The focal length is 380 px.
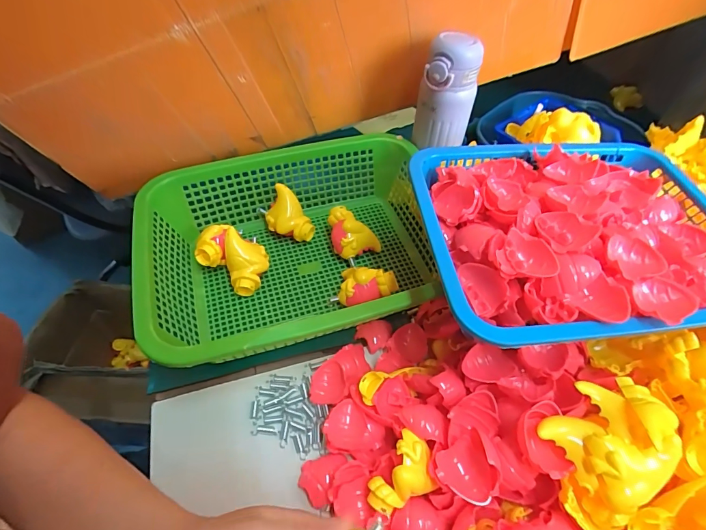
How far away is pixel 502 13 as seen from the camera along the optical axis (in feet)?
1.448

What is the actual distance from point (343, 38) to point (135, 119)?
27.9 cm

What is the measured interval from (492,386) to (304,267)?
0.872ft

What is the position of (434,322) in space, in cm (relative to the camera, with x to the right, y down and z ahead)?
(9.1, 6.4, 42.4)

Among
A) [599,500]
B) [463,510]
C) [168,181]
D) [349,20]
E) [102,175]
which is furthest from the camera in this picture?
[102,175]

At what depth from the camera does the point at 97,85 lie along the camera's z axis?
17.32 inches

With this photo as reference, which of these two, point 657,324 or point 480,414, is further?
point 480,414

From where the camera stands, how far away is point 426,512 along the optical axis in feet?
1.032

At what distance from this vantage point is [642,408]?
0.927 feet

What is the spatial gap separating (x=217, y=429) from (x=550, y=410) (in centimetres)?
30.0

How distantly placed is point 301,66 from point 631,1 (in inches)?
15.59

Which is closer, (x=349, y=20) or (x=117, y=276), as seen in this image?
(x=349, y=20)

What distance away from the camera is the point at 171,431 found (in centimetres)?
36.8

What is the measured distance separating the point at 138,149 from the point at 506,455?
1.840 ft

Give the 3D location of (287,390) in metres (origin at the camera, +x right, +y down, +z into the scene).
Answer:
(-0.067, 0.128, 0.390)

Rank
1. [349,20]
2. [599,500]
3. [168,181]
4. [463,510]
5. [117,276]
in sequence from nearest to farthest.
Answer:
[599,500] < [463,510] < [349,20] < [168,181] < [117,276]

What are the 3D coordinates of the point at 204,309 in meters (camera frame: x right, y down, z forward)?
(-0.175, 0.052, 0.451)

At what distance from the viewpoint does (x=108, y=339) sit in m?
1.063

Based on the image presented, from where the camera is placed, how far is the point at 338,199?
55.7 centimetres

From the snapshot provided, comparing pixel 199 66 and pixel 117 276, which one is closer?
pixel 199 66

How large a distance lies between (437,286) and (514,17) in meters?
0.339

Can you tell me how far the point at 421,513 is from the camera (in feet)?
1.033

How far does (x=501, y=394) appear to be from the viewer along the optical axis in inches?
13.26
